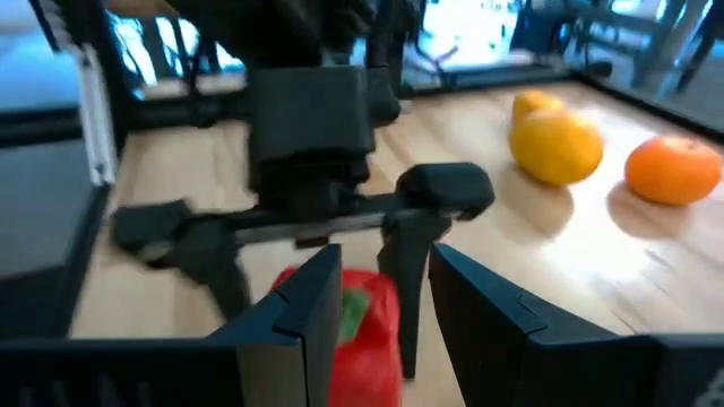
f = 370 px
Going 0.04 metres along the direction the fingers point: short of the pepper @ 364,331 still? Nope
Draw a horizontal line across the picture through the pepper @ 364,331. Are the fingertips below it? Nope
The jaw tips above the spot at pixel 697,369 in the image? Yep
